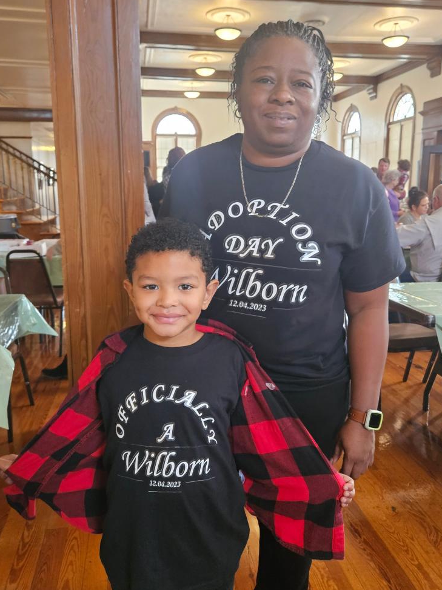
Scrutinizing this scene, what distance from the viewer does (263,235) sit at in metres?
0.99

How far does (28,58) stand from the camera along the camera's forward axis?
6.66 meters

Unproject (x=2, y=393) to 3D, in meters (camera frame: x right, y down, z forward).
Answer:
(-0.93, 0.42, 2.10)

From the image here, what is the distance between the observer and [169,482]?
933mm

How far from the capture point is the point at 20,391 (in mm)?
3308

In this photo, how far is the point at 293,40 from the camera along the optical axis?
37.2 inches

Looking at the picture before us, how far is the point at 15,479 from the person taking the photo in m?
1.02

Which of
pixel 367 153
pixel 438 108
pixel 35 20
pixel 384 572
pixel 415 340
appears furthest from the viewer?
pixel 367 153

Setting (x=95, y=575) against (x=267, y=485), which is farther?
(x=95, y=575)

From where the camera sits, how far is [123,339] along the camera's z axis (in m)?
1.01

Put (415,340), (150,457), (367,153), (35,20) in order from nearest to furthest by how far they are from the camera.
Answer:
1. (150,457)
2. (415,340)
3. (35,20)
4. (367,153)

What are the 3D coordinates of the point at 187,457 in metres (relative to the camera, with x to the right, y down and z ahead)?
(-0.06, 0.31, 0.93)

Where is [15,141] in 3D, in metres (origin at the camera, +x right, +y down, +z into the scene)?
(-4.80, -3.59, 11.36)

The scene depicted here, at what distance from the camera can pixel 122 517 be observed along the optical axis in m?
0.96

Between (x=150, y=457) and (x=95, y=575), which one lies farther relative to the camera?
(x=95, y=575)

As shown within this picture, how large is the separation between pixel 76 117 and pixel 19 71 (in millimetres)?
7151

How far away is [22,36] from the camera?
18.8ft

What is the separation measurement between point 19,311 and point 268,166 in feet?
6.79

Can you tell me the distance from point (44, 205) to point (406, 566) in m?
11.1

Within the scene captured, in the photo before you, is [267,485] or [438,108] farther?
[438,108]

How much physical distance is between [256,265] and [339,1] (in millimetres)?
4993

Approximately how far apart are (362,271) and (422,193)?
393 centimetres

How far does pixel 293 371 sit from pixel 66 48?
113 centimetres
